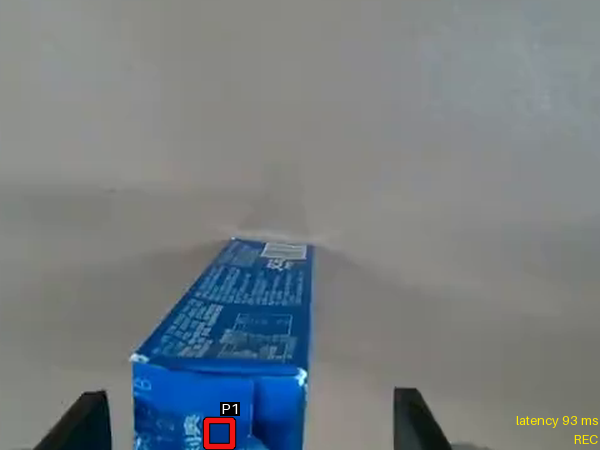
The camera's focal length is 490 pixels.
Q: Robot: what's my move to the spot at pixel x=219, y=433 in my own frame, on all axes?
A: 1.0 centimeters to the left; 0.5 centimeters down; 1.5 centimeters back.
